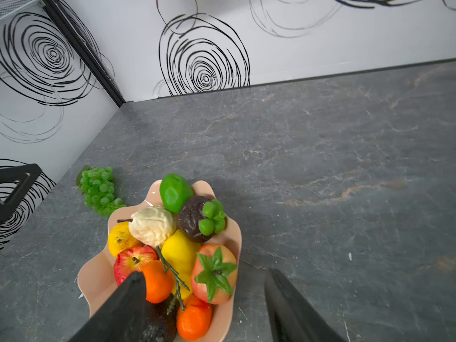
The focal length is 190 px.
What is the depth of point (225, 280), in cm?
19.5
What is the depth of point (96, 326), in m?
0.061
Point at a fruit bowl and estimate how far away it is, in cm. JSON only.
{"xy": [97, 283], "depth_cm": 29.2}
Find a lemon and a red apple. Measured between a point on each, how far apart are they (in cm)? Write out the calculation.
Lemon: pixel (121, 241), depth ≈ 28.5 cm
Red apple: pixel (134, 257), depth ≈ 26.3 cm
Gap in the image plane ≈ 3.0 cm
Depth gap = 28.5 - 26.3 = 2.2 cm
Total distance = sqrt(gap in the image plane^2 + depth gap^2) = sqrt(3.0^2 + 2.2^2) = 3.7 cm
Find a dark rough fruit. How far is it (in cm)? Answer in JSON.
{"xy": [190, 216], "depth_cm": 25.5}
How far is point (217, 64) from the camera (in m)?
0.583
